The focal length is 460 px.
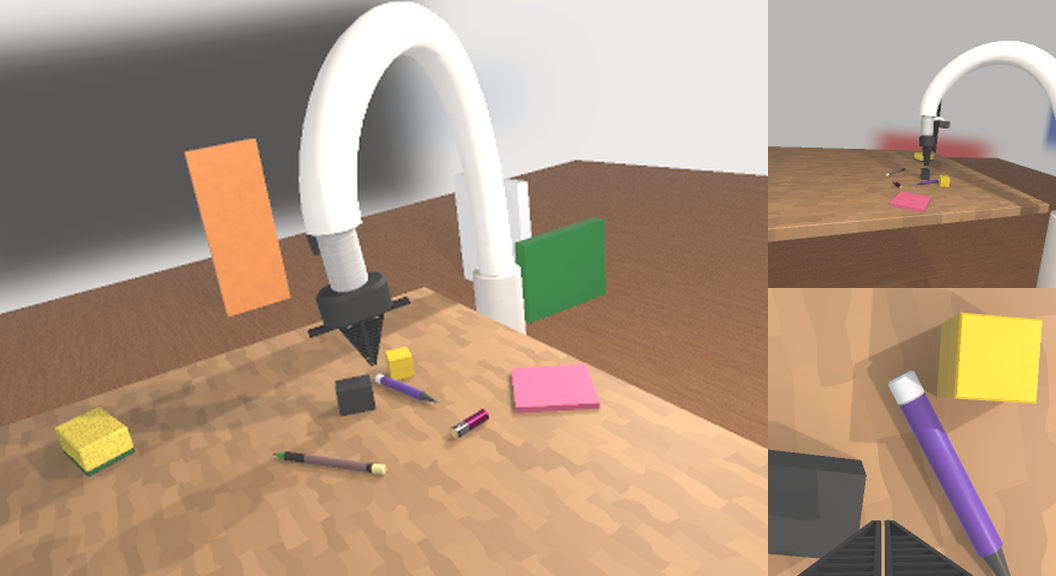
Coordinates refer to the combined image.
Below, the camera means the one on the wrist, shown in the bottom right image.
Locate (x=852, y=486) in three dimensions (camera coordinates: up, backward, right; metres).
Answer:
(-0.020, -0.169, -0.022)

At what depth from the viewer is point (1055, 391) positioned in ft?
0.709

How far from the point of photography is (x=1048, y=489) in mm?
220

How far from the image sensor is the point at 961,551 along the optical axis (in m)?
0.216

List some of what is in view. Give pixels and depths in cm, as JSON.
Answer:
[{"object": "block", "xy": [794, 502], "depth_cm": 16.6}, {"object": "marker", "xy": [950, 471], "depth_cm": 19.8}]

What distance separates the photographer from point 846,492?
0.555ft

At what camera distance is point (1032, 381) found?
0.589ft

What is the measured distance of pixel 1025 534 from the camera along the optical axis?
22.0 cm

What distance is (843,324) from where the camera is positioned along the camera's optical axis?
198mm

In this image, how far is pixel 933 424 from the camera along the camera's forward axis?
0.196 m
